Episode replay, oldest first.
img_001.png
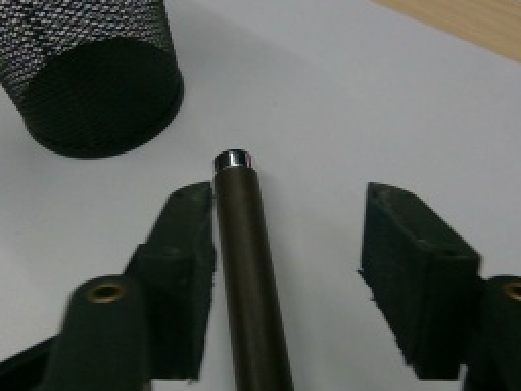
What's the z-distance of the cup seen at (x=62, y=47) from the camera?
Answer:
16.0 cm
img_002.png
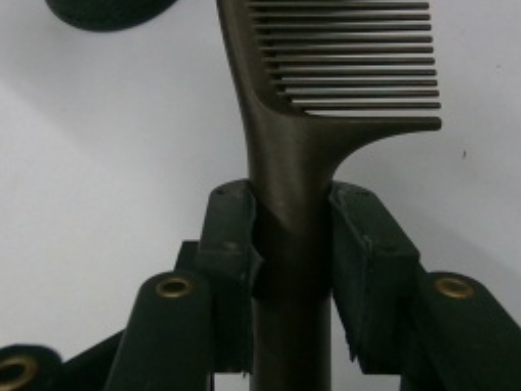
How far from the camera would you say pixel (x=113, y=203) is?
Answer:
18.0 cm
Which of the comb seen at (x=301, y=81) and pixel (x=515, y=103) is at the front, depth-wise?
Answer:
the comb seen at (x=301, y=81)
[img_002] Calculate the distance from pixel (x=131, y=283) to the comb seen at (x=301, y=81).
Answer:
11.4 cm
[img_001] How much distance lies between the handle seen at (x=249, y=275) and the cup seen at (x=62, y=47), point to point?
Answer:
10.7 cm
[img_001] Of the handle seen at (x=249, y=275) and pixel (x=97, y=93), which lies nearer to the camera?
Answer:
the handle seen at (x=249, y=275)
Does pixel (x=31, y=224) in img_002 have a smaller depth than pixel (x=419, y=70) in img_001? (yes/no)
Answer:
yes
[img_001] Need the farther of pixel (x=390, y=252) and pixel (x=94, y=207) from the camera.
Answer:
pixel (x=94, y=207)
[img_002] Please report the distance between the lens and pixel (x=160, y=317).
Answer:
6.2 cm
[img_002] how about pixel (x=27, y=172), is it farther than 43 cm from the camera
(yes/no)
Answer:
no
